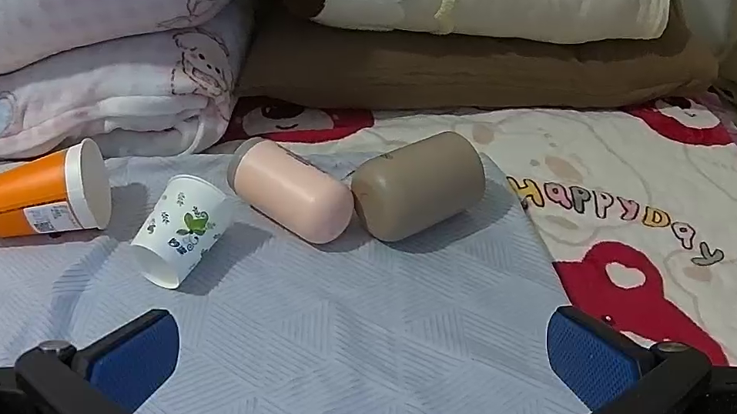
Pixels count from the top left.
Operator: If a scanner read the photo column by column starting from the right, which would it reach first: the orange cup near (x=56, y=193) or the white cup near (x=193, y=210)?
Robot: the white cup
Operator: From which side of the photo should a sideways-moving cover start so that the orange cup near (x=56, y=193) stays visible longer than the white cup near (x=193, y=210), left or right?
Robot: right
